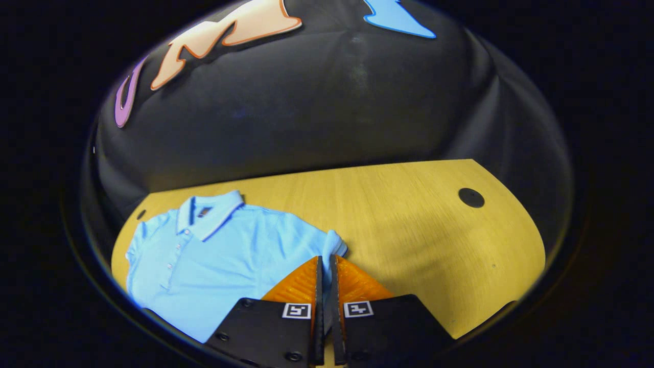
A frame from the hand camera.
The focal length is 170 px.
| range to pixel [430, 91] | 22.2 cm |
| nearer item, pixel [461, 151] vs pixel [384, 78] | Pixel [384, 78] |
| pixel [430, 91] ↔ pixel [461, 151] distance | 20.9 cm |
| pixel [460, 250] z-depth | 13.6 cm |
